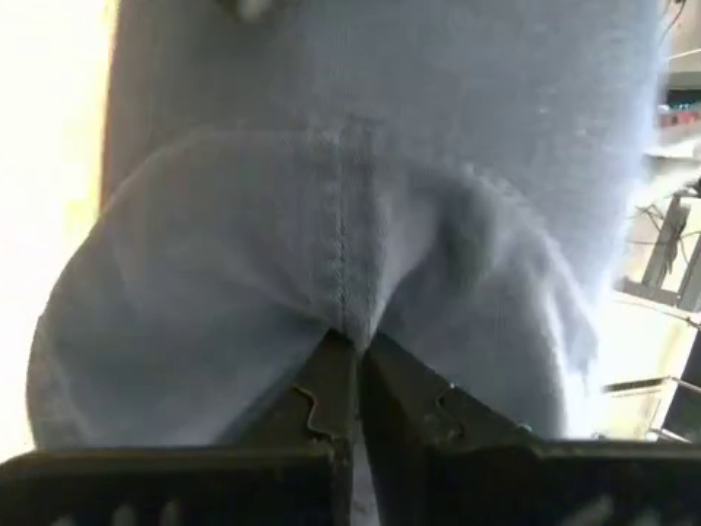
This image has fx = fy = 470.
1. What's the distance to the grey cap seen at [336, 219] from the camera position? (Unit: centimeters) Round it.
Approx. 10 cm
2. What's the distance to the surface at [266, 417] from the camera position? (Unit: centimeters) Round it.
Approx. 6 cm
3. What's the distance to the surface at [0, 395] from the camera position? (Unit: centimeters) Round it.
Approx. 31 cm
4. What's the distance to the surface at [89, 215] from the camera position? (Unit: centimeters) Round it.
Approx. 31 cm
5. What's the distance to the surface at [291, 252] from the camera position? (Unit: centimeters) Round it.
Approx. 10 cm
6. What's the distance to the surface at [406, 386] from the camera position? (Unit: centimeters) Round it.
Approx. 7 cm
